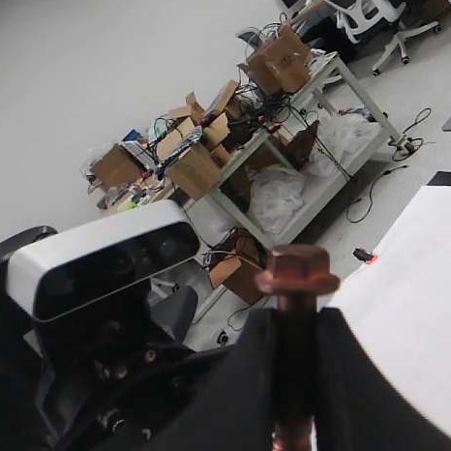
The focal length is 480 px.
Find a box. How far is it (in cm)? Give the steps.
Pixel: (115, 169)
Opposite edges: (104, 156), (127, 182)
Span in the image = sqrt((127 - 104)**2 + (182 - 156)**2) = 35 px
True span ~ 23.1 cm
Depth = focal length * true span / span in the image = 480 * 23.1 / 35 = 316.8 cm
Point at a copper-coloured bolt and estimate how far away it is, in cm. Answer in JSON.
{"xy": [298, 276], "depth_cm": 10.5}
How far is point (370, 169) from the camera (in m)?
2.909
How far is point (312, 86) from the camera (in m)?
2.404
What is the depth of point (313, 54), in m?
2.554
